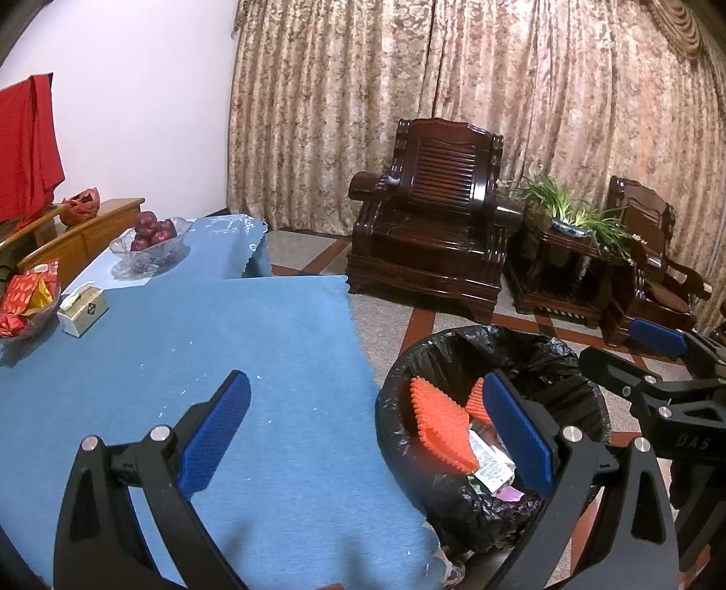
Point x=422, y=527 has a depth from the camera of 223 mm.
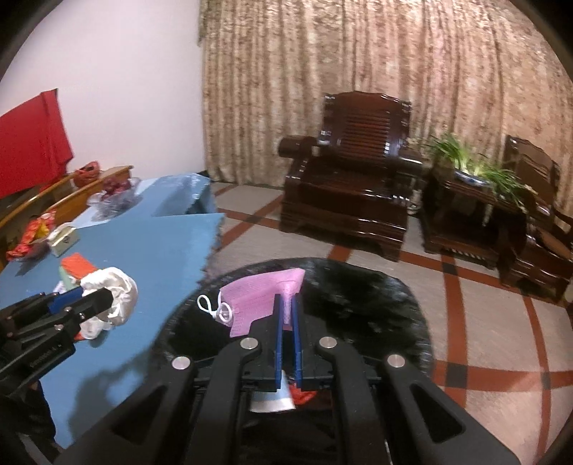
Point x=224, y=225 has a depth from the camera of 1632 mm.
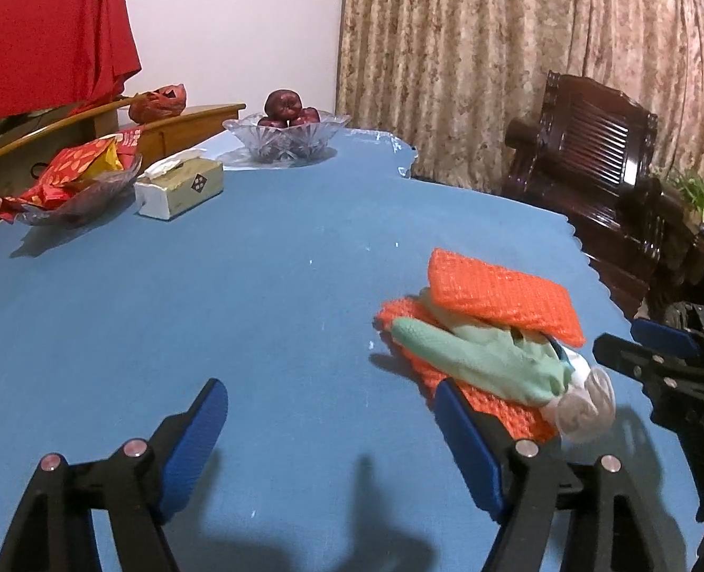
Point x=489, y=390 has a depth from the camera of 185 mm.
